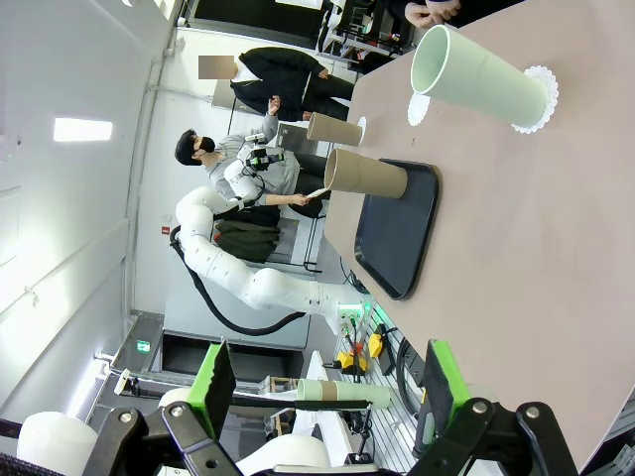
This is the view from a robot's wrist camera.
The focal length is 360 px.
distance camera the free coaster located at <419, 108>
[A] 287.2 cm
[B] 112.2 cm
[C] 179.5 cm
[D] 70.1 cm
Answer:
[D]
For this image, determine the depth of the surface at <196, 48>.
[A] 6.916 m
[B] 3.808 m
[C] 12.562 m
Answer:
[B]
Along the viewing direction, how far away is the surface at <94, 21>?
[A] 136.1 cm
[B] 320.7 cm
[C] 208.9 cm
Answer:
[C]
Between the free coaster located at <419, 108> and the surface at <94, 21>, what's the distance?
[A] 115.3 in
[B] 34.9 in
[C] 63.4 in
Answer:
[A]
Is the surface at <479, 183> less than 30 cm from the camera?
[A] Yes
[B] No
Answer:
[B]
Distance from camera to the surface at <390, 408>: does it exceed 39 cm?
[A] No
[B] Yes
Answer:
[B]
